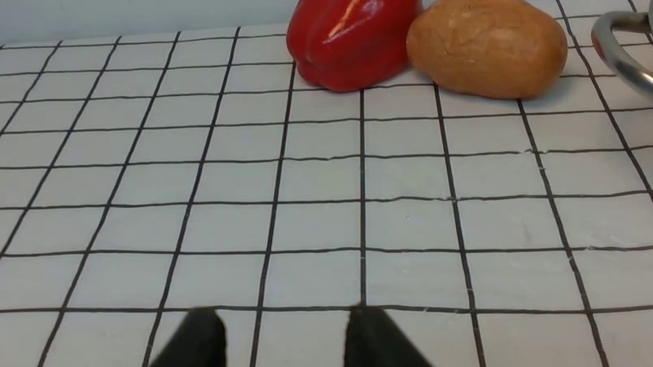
Distance from camera to pixel (642, 110) minus distance to pixel (413, 294): what is it in meters? Format: JSON
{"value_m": 0.102}
Does the gap between the lens and pixel (123, 323) exceed 0.6m? Format: JSON
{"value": false}
Need the farther of pixel (529, 334) and pixel (384, 191) from the camera. Format: JSON
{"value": "pixel (384, 191)"}
What depth would a depth sensor at the camera report for pixel (64, 258) in meters? Format: JSON
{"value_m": 0.368}
I'd like the distance from the camera to pixel (155, 215). Use meters. Format: JSON
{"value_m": 0.391}
